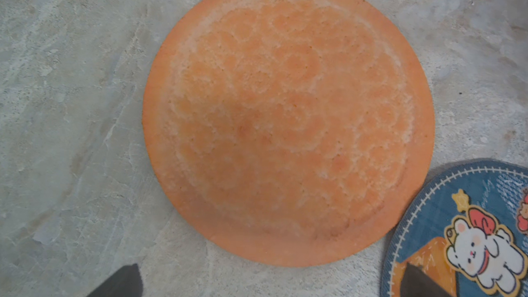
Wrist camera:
**Question:** Measure the orange coaster at x=287, y=133 to the bear coaster at x=526, y=264, straight line.
[1] 10.1 cm
[2] 3.3 cm
[3] 17.7 cm
[4] 5.8 cm
**Answer:** 3

**Question:** Wider than 9.7 cm? I mean the orange coaster at x=287, y=133.
[1] No
[2] Yes
**Answer:** 2

